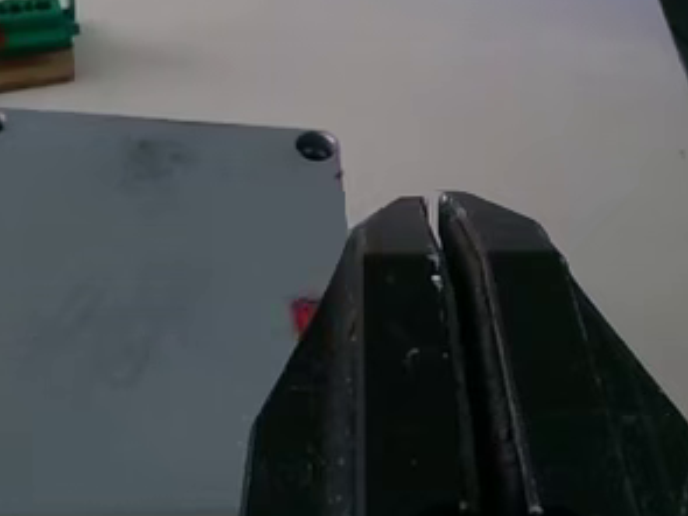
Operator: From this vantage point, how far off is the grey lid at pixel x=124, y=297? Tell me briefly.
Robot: About 0.142 meters from the camera.
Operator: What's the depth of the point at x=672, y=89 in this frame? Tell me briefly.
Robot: Close to 0.285 meters.
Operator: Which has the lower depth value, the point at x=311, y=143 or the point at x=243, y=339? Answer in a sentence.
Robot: The point at x=243, y=339 sits closer.
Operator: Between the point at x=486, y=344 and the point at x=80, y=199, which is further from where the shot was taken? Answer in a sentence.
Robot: The farther one is the point at x=80, y=199.
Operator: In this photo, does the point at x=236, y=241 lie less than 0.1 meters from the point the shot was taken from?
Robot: No
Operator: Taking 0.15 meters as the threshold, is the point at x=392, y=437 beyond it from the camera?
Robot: No
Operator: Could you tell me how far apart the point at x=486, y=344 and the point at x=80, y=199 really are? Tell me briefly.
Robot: ~0.098 meters
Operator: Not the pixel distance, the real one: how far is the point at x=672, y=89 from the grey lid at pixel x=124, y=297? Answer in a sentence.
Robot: The distance is about 0.207 meters.
